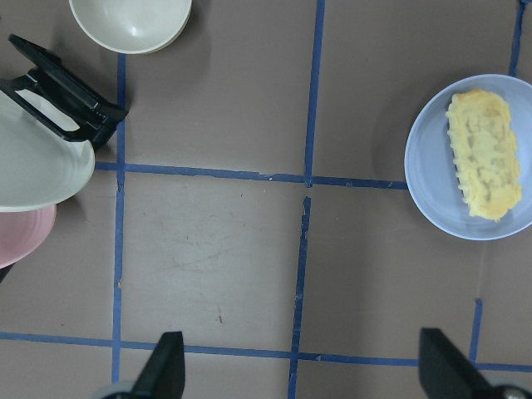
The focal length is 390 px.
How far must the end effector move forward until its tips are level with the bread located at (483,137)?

The approach-axis offset between the TCP and the bread located at (483,137) is 292 millimetres.

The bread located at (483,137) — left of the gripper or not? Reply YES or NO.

NO

